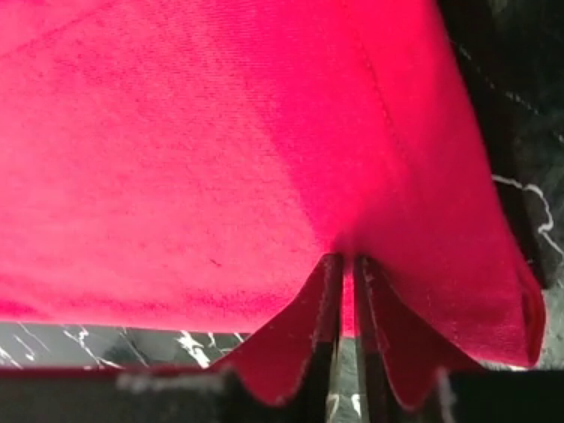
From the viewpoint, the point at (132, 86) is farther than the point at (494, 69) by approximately 4.8cm.
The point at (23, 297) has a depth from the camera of 27.4cm.
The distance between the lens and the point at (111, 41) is 13.7cm.
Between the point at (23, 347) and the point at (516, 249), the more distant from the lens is the point at (23, 347).
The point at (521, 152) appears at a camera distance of 10.5cm.
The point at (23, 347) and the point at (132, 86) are 25.4cm apart.
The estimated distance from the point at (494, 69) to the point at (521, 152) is 1.8cm.
